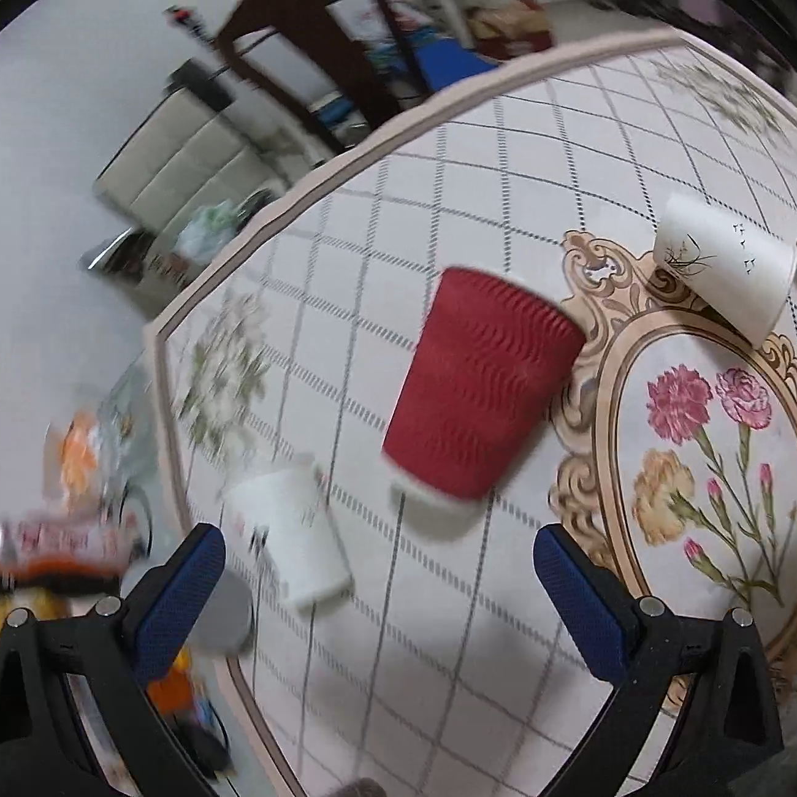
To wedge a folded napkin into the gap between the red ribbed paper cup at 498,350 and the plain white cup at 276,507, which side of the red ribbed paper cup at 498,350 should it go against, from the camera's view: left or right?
left

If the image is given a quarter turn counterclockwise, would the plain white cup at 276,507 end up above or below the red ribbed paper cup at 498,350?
below

